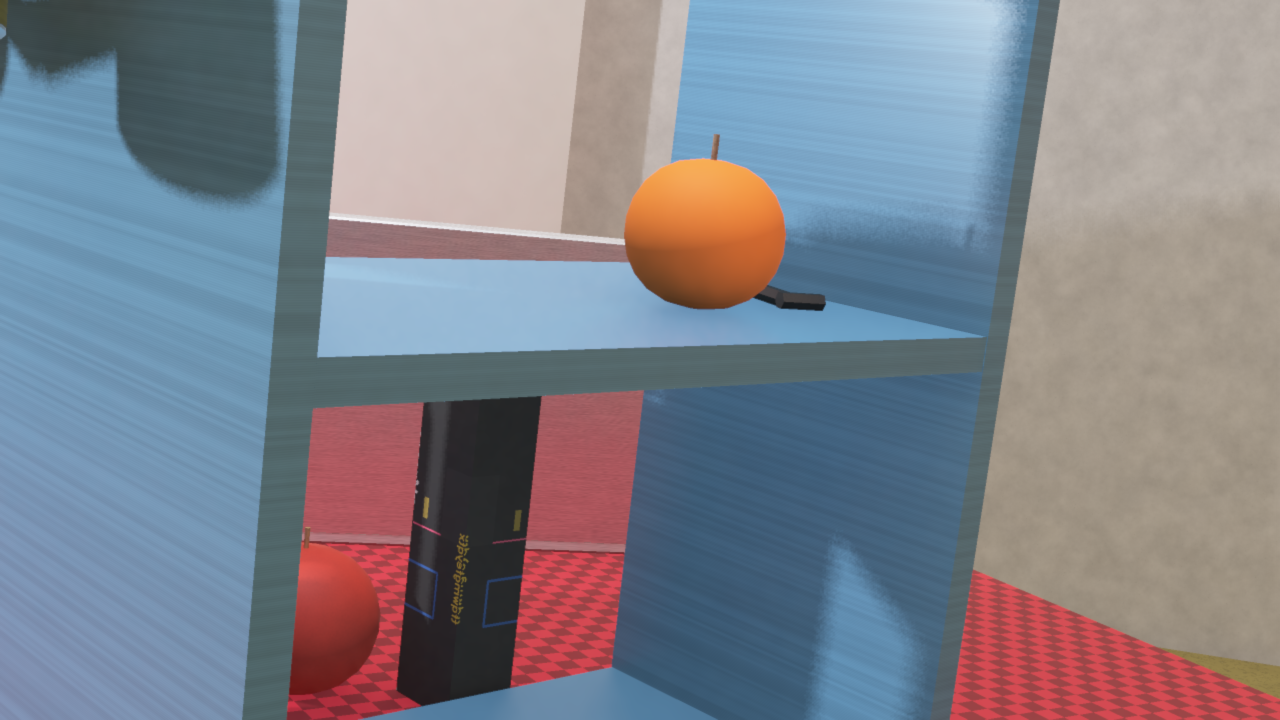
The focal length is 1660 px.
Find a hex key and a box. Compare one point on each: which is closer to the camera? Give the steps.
Hex key: at (791, 299), depth ≈ 68.6 cm
Box: at (467, 547), depth ≈ 77.3 cm
Depths: 68.6 < 77.3
Answer: hex key
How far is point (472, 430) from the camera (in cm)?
76.5
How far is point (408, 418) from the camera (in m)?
1.022
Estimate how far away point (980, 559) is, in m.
3.326
